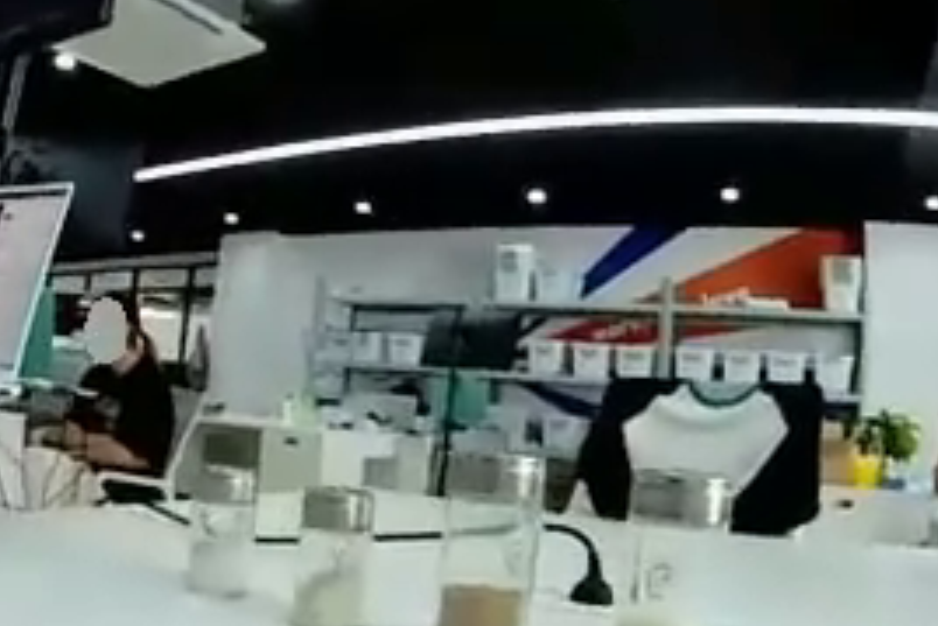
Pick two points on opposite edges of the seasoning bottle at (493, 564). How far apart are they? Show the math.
Actual span ~ 5.0 cm
Edges: (442, 561), (533, 568)
Apparent span = sqrt((533 - 442)**2 + (568 - 561)**2) = 91 px
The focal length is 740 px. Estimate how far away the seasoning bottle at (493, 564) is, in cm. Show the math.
Distance = focal length * actual span / apparent span = 740 * 5.0 / 91 = 40.7 cm
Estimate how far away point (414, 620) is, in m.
0.480
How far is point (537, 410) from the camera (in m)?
5.340
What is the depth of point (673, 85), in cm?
383.6
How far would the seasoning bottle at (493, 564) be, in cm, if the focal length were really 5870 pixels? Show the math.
Distance = focal length * actual span / apparent span = 5870 * 5.0 / 91 = 322.5 cm
